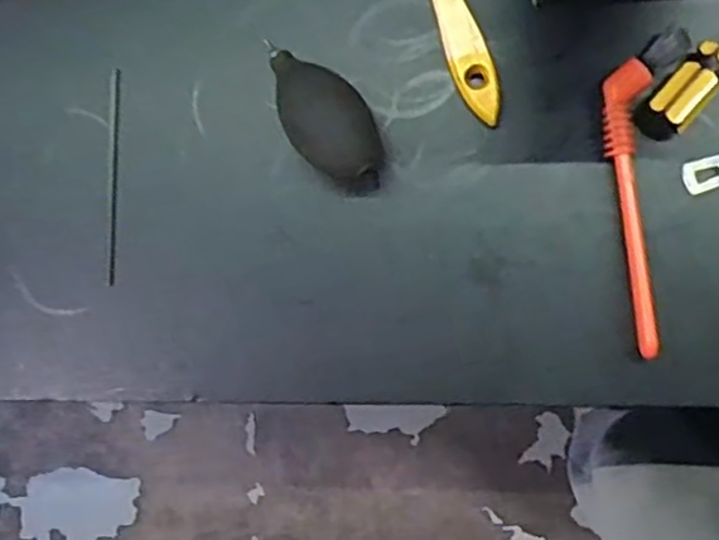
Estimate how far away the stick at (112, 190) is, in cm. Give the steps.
Endpoints: (115, 67), (110, 286)
Physical span ≈ 12.2 cm
Span in pixels = √((115 - 110)² + (286 - 67)²) = 219 px
Focal length ≈ 760 px
Depth = focal length × physical span / span in pixels = 760 × 12.2 / 219 = 42.3 cm
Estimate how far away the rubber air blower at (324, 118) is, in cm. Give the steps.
Endpoints: (265, 43), (385, 164)
Physical span ≈ 8.7 cm
Span in pixels = √((385 - 265)² + (164 - 43)²) = 170 px
Depth = focal length × physical span / span in pixels = 760 × 8.7 / 170 = 38.9 cm
